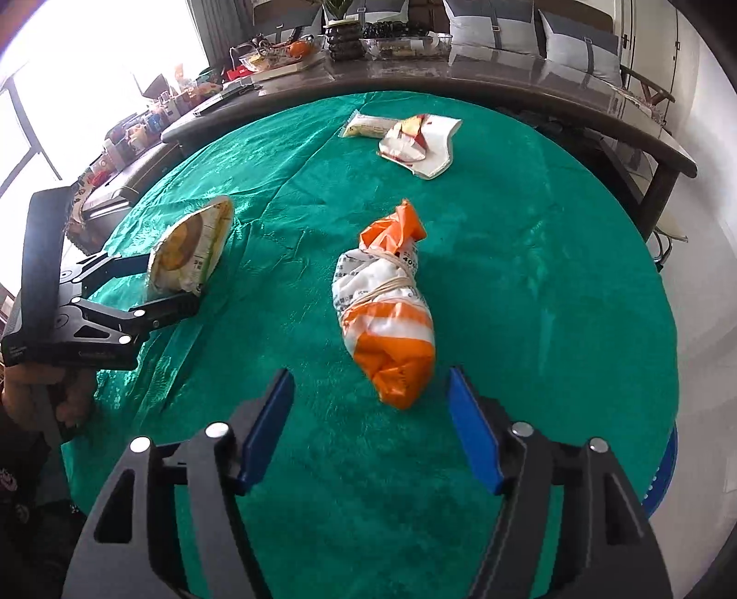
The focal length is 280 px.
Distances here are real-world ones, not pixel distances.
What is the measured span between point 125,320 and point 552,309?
0.853 feet

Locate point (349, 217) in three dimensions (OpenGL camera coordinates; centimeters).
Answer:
(-1.4, 6.9, -21.2)

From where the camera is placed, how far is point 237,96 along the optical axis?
50.4 cm

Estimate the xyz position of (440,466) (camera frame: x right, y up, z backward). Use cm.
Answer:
(3.4, -7.6, -11.5)

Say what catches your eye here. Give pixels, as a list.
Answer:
- rubber band (387, 314)

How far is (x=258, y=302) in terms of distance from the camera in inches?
7.07

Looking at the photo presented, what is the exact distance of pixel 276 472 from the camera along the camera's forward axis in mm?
122

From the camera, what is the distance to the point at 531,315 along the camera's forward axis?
0.15 metres

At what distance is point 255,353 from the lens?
160mm

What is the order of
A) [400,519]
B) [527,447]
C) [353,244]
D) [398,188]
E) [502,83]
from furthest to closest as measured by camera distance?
[502,83] > [398,188] > [353,244] > [400,519] > [527,447]

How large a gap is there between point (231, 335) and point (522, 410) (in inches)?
6.96

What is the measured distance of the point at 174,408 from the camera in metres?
0.14

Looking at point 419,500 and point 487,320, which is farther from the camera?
point 487,320

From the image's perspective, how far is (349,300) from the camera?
0.13 m

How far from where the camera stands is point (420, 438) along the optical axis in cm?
12.4

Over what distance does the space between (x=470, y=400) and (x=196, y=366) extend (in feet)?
0.54

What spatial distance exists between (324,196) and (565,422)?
244 millimetres

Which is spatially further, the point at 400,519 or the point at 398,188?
the point at 398,188
